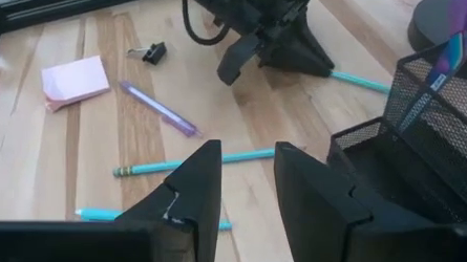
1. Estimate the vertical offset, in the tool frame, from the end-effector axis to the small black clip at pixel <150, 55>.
Go 0.053 metres down.
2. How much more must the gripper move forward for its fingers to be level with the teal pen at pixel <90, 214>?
Still 0.147 metres.
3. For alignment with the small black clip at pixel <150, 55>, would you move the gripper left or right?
Hmm, left.
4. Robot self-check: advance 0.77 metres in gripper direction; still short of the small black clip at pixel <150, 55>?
no
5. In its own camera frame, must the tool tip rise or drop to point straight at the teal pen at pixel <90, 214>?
Down, in the image.
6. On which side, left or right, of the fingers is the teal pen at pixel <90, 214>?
I'm going with left.
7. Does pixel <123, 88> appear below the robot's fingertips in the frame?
No.
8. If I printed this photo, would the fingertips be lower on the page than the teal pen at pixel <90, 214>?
No.
